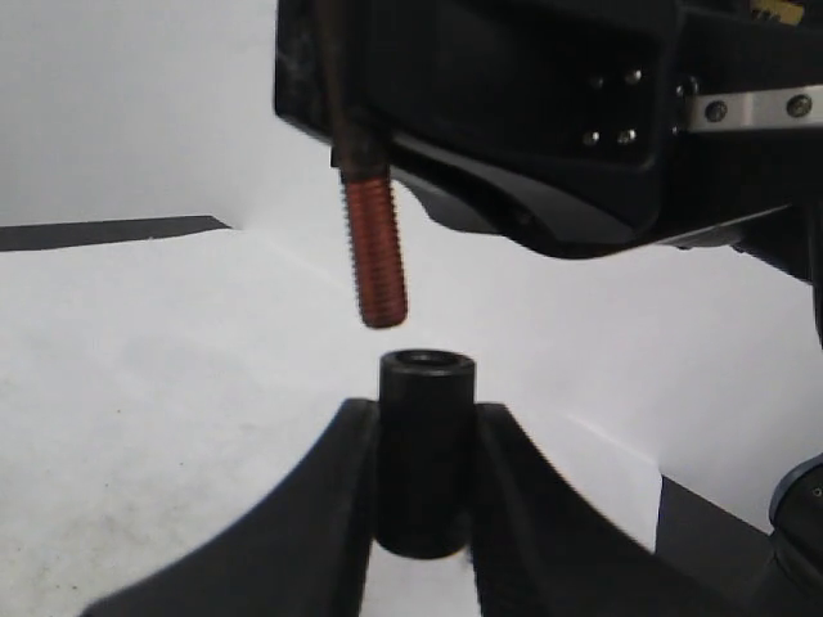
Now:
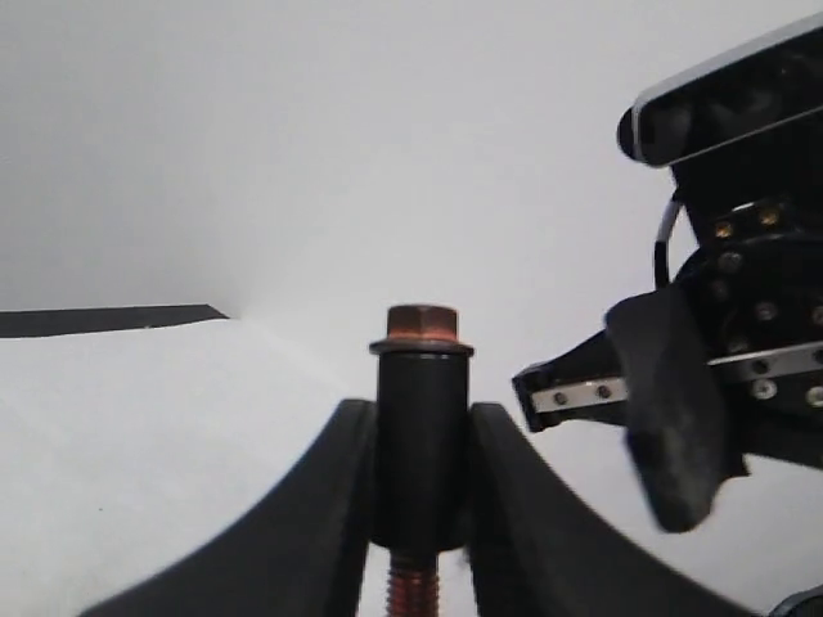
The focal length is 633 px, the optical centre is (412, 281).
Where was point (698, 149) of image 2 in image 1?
moved
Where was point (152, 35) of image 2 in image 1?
out of view
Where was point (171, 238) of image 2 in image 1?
[166, 149]
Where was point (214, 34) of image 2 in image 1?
out of view
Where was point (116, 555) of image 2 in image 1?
[137, 453]
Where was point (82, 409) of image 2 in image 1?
[91, 319]
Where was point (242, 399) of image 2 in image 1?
[251, 306]
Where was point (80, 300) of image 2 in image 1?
[80, 217]
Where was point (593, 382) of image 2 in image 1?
moved
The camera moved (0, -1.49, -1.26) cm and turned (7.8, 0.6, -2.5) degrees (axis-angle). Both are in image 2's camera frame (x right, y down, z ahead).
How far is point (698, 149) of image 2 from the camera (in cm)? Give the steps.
In image 1: it moved, so can't triangulate
Estimated depth ≈ 19.7 cm
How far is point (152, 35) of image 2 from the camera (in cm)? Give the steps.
In image 1: out of view, so can't triangulate
Estimated depth ≈ 87.8 cm
